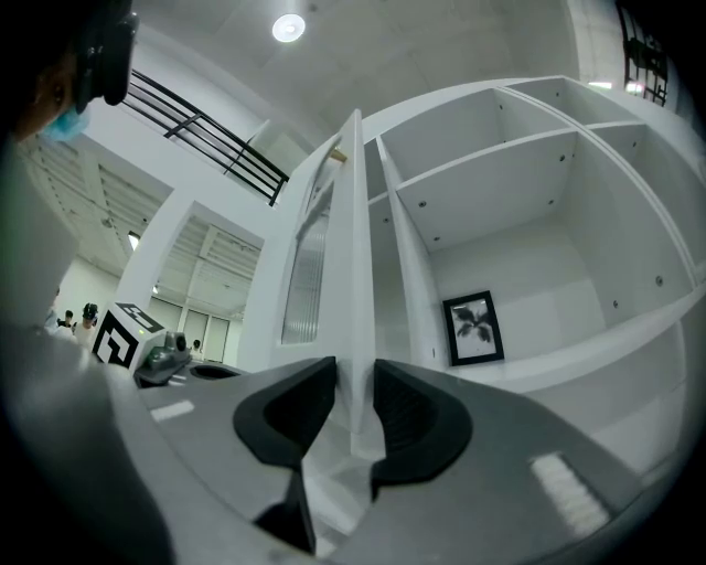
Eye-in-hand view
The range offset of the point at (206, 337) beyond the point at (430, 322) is 414.7 cm.
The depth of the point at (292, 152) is 281.3 cm.
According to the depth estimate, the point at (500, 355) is 26.9 cm from the camera.
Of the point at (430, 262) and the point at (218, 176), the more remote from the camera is the point at (218, 176).
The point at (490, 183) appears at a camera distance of 24.4 cm.
